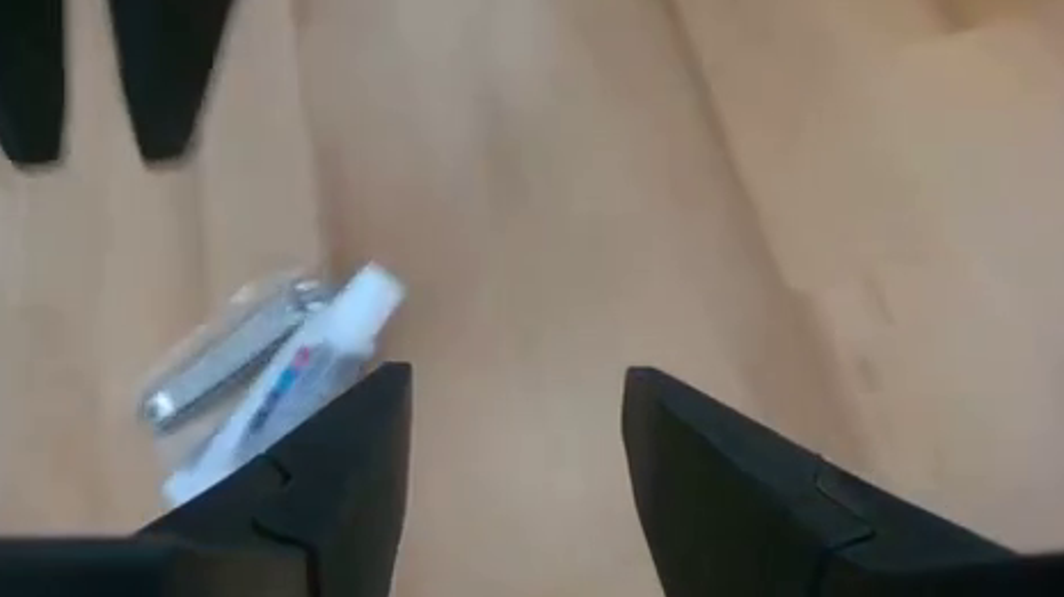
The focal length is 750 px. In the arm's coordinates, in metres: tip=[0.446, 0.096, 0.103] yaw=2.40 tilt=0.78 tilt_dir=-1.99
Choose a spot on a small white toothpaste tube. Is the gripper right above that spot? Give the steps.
Small white toothpaste tube: pixel (314, 367)
Going straight down, the gripper lands at: (618, 471)
Offset right in the image ≈ -0.087 m
Offset up in the image ≈ 0.031 m
Image right, in the arm's axes = (cos(yaw), sin(yaw)) = (cos(2.40), sin(2.40)) = (-0.737, 0.675)
Image up, in the arm's axes = (-sin(yaw), cos(yaw)) = (-0.675, -0.737)
Move = offset right × image right + offset up × image up = -0.087 × (-0.737, 0.675) + 0.031 × (-0.675, -0.737) = (0.043, -0.082) m
Goal = tip + move = (0.446, 0.096) + (0.043, -0.082) = (0.489, 0.014) m
Distance to move = √(0.043² + (-0.082)²) = 0.093 m
Lined up (within 0.02 m)? 0.093 ≥ 0.02, so no
